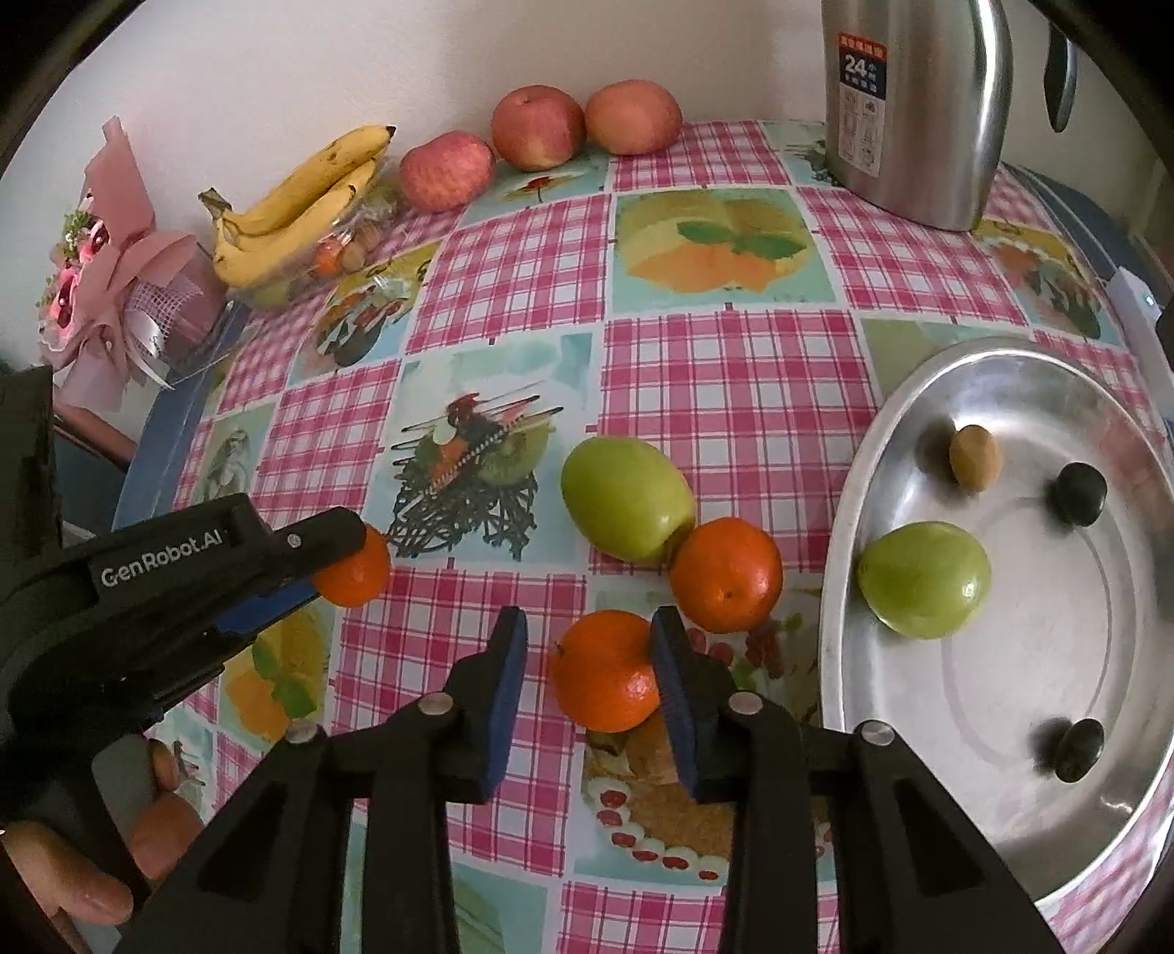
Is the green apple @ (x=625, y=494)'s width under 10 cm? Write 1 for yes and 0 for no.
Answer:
1
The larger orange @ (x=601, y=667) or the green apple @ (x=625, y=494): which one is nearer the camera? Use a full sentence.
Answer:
Between the larger orange @ (x=601, y=667) and the green apple @ (x=625, y=494), the one more in the foreground is the larger orange.
